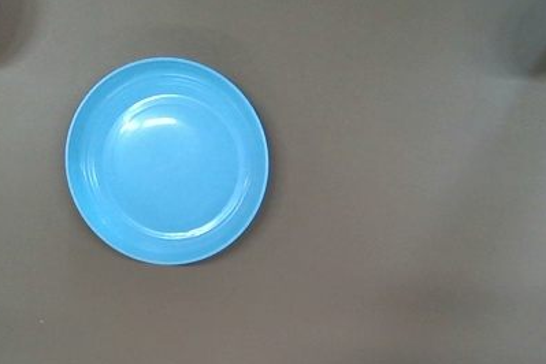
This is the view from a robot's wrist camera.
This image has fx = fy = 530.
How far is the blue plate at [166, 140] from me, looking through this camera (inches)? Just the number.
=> 20.9
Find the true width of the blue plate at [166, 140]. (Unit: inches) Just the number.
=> 7.8
